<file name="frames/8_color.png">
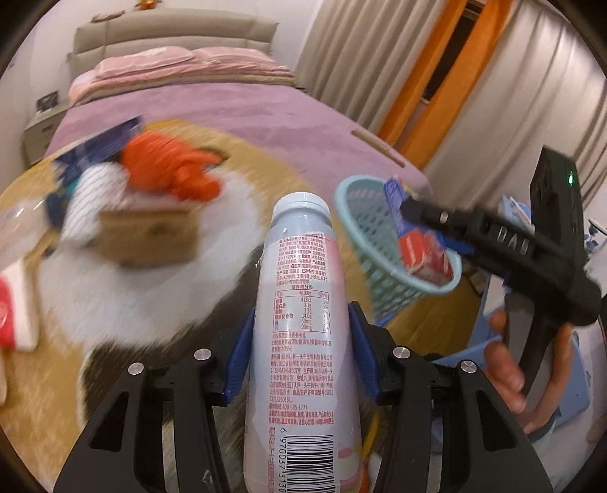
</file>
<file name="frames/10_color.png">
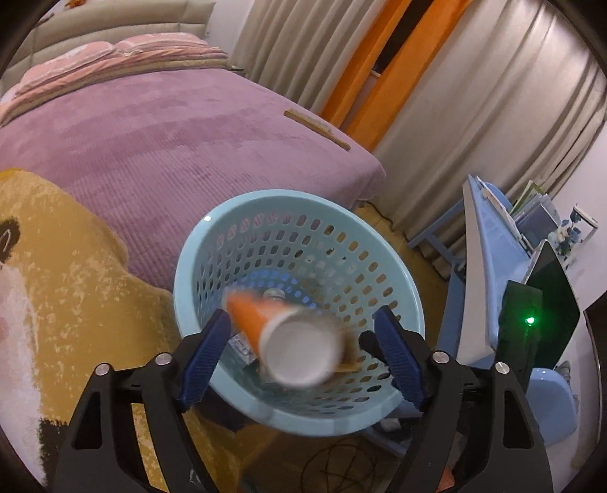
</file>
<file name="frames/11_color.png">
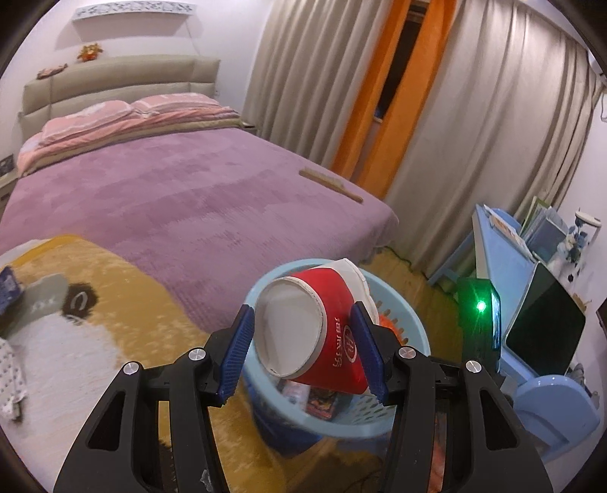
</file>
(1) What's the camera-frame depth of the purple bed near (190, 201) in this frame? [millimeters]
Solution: Maybe 694 millimeters.
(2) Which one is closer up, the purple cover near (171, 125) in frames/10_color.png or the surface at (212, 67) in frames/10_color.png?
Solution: That would be the purple cover near (171, 125) in frames/10_color.png.
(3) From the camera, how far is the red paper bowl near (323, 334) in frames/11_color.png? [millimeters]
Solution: Maybe 102 millimeters.
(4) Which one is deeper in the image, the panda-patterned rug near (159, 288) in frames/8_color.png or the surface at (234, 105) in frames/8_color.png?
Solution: It's the surface at (234, 105) in frames/8_color.png.
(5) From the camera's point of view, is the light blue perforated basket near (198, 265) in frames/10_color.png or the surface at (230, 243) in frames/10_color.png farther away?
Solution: The surface at (230, 243) in frames/10_color.png is deeper.
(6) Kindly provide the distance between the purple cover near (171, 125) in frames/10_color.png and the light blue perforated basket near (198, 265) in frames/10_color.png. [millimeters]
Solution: Close to 656 millimeters.
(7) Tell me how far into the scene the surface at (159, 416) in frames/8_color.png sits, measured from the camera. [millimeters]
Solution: The camera is 54 millimeters from the surface at (159, 416) in frames/8_color.png.
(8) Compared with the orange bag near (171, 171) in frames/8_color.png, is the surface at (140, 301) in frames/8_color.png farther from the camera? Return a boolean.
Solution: False
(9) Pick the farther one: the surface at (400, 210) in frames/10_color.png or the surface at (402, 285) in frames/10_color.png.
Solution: My answer is the surface at (400, 210) in frames/10_color.png.
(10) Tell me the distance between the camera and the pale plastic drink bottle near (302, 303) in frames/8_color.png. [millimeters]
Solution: It's 97 millimeters away.
